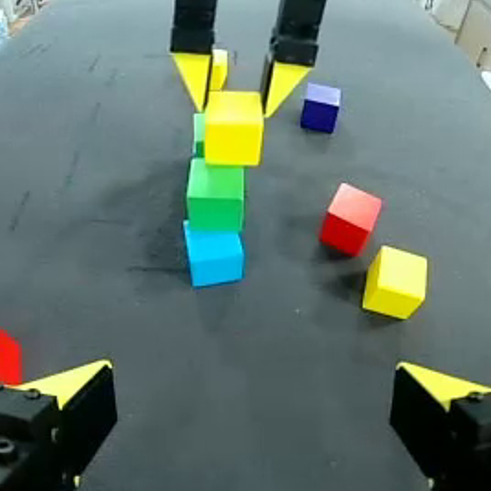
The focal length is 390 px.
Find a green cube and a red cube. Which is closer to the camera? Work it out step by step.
Green cube: at (217, 193), depth ≈ 20.2 cm
Red cube: at (350, 218), depth ≈ 23.6 cm
Comparison: 20.2 < 23.6
Closer: green cube
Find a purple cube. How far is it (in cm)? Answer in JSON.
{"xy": [321, 99], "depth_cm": 31.0}
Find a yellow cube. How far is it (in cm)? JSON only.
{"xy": [400, 273], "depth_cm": 21.4}
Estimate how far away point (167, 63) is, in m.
0.39
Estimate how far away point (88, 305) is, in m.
0.22
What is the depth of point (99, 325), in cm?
21.3
